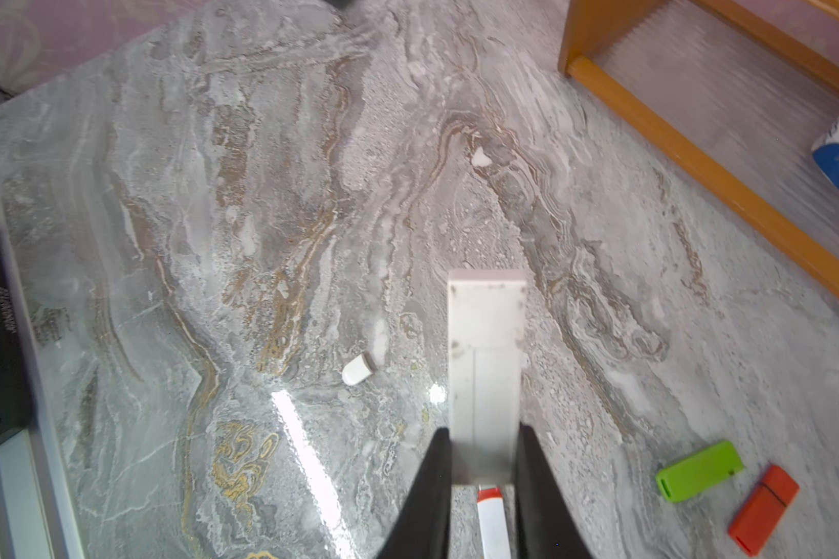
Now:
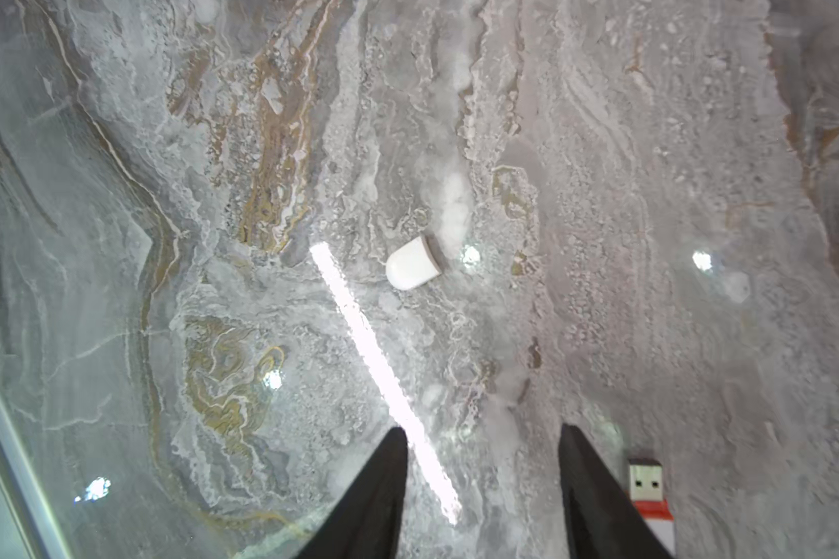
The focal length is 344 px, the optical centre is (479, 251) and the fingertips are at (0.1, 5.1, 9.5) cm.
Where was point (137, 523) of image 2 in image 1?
out of view
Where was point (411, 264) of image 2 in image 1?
[355, 371]
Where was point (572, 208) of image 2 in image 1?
[440, 330]
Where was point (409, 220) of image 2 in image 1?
[355, 347]
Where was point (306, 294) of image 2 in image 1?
[295, 397]
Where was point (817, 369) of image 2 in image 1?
[567, 398]
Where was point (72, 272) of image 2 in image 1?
[145, 405]
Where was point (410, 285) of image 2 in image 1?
[355, 382]
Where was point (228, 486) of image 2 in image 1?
[233, 538]
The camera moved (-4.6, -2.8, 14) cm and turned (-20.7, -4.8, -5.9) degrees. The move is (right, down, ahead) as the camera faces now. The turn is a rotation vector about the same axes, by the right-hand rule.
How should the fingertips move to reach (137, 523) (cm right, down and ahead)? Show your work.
Same point in image 1: out of view, so can't triangulate
Depth by eye ≈ 15.5 cm
Right of the camera ≈ -15.5 cm
Down from the camera ≈ 11.4 cm
From the fingertips = (right, down, depth) − fingertips = (-15.5, 11.4, 15.5) − (0.1, 5.1, 9.5) = (-15.6, 6.3, 6.0) cm
Between the fingers? no
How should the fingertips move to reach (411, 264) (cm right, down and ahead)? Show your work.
Same point in image 1: (355, 371)
Lens distortion: small, but non-square pixels can throw off triangulation
Depth by eye ≈ 13.8 cm
Right of the camera = (x − centre x) × depth / focal length = (411 − 479) × 13.8 / 344 = -2.7 cm
Down from the camera = (y − centre y) × depth / focal length = (264 − 251) × 13.8 / 344 = 0.5 cm
From the fingertips = (right, down, depth) − fingertips = (-2.7, 0.5, 13.8) − (0.1, 5.1, 9.5) = (-2.8, -4.6, 4.3) cm
Between the fingers? no
